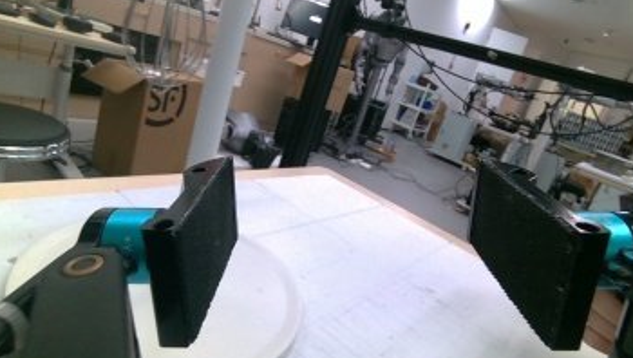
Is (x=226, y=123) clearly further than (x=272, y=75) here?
No

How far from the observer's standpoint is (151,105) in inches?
65.03

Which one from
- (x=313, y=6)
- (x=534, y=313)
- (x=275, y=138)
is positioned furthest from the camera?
(x=313, y=6)

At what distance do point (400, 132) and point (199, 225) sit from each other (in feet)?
17.811

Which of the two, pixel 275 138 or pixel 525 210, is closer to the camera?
pixel 525 210

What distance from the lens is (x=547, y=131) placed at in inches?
121.25

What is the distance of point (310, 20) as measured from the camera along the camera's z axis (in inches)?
137.57

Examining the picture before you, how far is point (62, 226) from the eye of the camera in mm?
335

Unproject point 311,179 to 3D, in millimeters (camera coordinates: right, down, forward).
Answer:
(-8, 1, 676)

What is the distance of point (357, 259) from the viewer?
45.8 centimetres

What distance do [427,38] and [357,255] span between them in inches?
37.20

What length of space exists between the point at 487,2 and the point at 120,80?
5.310 m

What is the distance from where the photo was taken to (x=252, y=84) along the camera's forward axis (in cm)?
305.3

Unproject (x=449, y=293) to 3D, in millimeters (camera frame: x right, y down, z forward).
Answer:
(152, 131, 452)

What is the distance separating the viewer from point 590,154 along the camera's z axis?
2872 millimetres

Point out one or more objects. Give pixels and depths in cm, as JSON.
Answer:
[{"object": "table", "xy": [386, 268], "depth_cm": 45.9}]

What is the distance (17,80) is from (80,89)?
2.344 ft

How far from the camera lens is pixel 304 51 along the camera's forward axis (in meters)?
3.250
